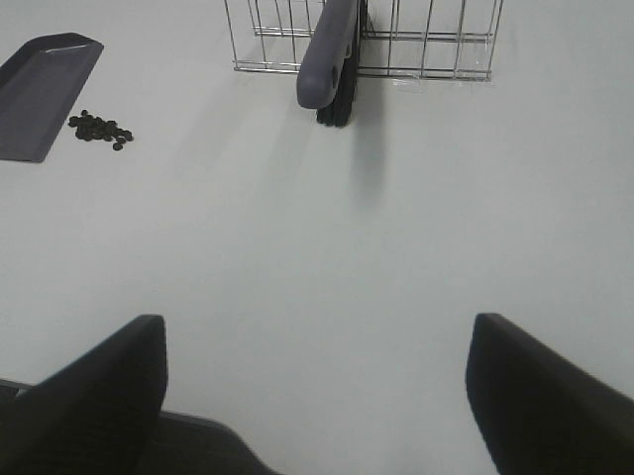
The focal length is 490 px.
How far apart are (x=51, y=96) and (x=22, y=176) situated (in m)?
0.132

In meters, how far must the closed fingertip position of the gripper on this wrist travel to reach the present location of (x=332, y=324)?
0.265

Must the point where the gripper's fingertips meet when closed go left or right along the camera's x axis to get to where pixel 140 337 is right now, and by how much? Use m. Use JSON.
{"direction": "left", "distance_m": 0.036}

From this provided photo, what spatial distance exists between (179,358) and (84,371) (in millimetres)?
299

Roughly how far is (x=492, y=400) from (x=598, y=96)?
0.525 m

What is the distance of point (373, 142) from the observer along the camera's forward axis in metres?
0.506

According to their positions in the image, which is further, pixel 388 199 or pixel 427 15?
pixel 427 15

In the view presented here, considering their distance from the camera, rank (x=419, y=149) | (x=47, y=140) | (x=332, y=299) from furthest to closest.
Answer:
(x=47, y=140)
(x=419, y=149)
(x=332, y=299)

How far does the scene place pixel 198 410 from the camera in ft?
1.135

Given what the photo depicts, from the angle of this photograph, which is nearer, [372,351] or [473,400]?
[473,400]

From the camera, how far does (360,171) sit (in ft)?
1.579

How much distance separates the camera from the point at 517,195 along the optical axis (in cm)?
45.1

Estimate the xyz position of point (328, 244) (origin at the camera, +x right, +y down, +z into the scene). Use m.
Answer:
(0.010, 0.021, 0.428)

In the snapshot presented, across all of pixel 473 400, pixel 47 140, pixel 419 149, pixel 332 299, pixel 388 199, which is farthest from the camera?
pixel 47 140

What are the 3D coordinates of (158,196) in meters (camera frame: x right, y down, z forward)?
(-0.152, -0.023, 0.477)

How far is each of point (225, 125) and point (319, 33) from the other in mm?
190

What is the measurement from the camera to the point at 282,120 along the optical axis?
538 millimetres

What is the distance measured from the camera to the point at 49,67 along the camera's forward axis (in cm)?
62.7

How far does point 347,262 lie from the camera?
1.362 ft

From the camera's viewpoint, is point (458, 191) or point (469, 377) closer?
point (469, 377)

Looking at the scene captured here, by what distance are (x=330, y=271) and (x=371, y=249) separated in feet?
0.135

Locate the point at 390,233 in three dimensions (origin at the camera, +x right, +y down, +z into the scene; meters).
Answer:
(0.064, 0.011, 0.432)

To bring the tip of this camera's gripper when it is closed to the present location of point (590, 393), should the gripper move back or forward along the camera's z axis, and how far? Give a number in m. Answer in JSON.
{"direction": "back", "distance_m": 0.038}

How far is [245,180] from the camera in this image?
0.483 meters

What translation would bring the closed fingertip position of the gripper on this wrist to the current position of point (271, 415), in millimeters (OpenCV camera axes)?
(-31, 102, 220)

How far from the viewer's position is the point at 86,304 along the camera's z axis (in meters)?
0.406

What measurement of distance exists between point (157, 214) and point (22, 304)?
0.130 m
